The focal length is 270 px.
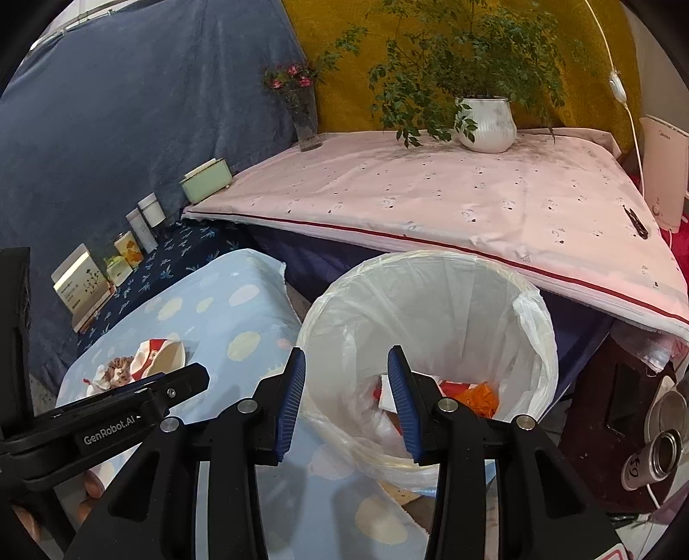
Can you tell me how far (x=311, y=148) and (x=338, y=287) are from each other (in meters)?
0.936

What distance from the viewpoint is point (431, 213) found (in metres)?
0.340

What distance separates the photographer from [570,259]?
8.25 inches

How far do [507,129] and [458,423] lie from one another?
65.3cm

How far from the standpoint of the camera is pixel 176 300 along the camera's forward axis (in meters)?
0.434

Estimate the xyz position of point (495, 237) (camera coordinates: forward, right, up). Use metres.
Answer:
(0.267, 0.171, 0.060)

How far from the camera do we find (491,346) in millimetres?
299

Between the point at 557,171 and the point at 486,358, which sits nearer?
the point at 486,358

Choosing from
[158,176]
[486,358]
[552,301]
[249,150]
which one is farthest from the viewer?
[249,150]

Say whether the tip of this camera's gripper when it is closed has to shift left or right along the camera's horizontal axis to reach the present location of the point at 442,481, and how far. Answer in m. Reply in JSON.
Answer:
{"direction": "right", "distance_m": 0.023}

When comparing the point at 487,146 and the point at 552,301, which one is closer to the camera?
the point at 552,301

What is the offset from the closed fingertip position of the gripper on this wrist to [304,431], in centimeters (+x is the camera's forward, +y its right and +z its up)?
(7.1, -3.7, -8.3)

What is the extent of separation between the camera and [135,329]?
40.1 cm

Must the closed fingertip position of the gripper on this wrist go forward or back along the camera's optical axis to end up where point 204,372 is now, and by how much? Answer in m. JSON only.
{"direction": "forward", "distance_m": 0.019}

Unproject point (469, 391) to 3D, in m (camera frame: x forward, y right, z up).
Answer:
(0.313, 0.165, -0.136)

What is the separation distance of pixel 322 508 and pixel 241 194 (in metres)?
0.773

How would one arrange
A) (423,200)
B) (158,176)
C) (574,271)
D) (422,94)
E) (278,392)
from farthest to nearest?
(158,176)
(422,94)
(423,200)
(574,271)
(278,392)

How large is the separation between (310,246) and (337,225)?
1.208 feet

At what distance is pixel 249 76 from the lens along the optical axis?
0.832 m

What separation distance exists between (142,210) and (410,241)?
1.033 metres

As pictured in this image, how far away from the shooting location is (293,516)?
0.477 feet

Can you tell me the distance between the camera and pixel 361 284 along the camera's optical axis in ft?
1.073

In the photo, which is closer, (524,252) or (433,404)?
(433,404)

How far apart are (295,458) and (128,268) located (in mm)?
984

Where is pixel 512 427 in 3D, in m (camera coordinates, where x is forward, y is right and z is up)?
(0.064, 0.052, -0.043)

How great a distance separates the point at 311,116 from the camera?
3.249 feet

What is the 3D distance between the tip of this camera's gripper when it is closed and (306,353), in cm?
13.4
